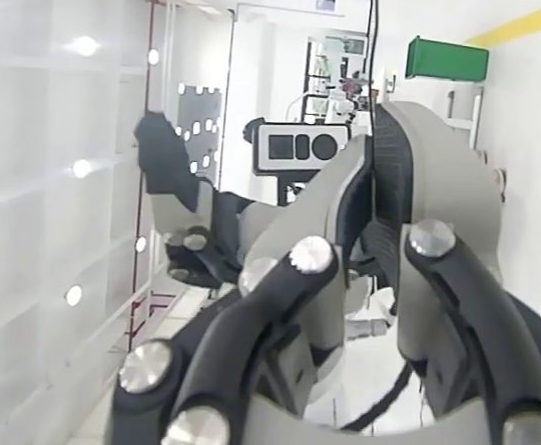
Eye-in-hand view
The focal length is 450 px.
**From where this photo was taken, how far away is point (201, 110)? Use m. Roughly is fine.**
Roughly 7.4 meters

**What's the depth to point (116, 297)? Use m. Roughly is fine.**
Roughly 7.3 meters

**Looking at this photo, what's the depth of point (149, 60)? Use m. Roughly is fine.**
Roughly 7.2 meters

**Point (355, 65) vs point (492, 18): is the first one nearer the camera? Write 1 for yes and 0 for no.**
0

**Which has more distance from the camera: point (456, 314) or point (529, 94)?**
Point (529, 94)

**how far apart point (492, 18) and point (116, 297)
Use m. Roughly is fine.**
Roughly 6.4 meters

